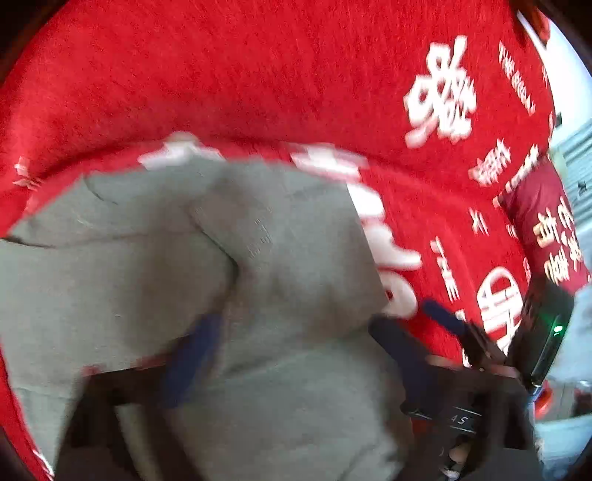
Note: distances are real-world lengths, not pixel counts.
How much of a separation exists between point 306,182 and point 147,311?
205 millimetres

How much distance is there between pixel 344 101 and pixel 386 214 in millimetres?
161

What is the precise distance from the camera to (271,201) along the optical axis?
224 millimetres

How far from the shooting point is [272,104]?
0.632ft

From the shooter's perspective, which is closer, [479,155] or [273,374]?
[273,374]

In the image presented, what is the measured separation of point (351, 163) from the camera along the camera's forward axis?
32.5 centimetres

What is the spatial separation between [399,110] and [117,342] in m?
0.38

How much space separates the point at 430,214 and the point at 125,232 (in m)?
0.43

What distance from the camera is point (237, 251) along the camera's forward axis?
0.606ft

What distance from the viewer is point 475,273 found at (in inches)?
13.86

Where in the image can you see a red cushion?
(544, 229)

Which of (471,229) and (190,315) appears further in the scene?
(471,229)

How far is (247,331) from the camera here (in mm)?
158

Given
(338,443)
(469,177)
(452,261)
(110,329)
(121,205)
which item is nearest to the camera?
(110,329)

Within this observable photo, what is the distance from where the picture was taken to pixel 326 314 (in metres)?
0.18

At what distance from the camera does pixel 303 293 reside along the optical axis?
0.19 metres

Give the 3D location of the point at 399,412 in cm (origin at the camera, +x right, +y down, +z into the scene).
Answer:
(10.4, 16.4, 17.6)

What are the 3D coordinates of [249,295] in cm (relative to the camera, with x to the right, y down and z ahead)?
(-3.7, 3.3, 17.1)
